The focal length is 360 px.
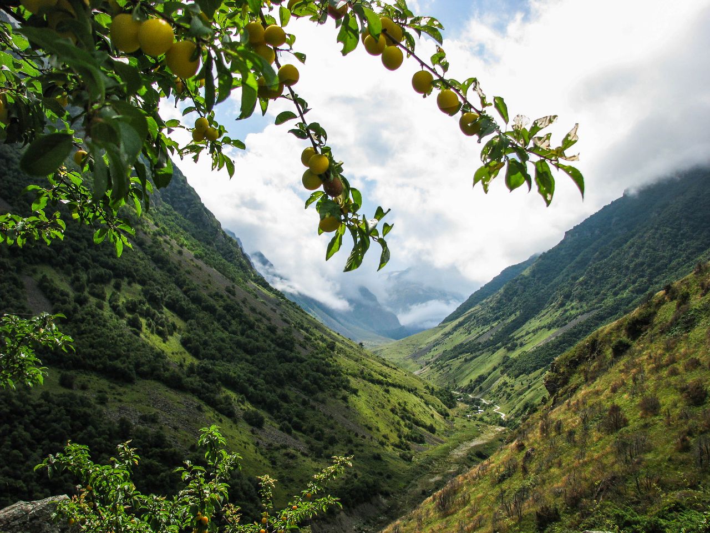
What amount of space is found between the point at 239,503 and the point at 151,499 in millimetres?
30184

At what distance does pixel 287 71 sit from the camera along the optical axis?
1638 millimetres

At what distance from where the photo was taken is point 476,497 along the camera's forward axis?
19.0 metres

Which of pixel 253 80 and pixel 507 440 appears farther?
pixel 507 440

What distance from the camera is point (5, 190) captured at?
191ft

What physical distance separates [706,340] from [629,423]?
24.1 ft

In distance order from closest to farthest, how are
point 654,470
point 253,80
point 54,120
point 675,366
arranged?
point 253,80 → point 54,120 → point 654,470 → point 675,366

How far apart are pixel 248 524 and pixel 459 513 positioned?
15.7 metres

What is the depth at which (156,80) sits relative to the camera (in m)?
1.83

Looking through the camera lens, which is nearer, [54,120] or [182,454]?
[54,120]

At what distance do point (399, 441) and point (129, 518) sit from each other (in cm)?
6980

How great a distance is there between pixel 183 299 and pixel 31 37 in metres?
86.3

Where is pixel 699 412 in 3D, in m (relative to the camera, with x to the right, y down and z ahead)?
(12.43, 5.25, 13.02)

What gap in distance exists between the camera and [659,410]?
14.9 meters

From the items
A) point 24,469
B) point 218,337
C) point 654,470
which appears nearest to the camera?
point 654,470

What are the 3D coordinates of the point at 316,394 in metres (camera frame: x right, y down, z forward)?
(-7.84, 25.99, 73.38)

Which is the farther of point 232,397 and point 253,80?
point 232,397

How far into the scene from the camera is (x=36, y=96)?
7.09ft

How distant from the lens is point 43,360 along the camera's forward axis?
39688mm

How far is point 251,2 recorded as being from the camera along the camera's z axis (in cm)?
120

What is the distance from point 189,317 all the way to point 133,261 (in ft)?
51.8

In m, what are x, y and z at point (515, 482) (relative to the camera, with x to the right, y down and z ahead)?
(7.67, 10.32, 17.23)

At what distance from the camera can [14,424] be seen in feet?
93.2
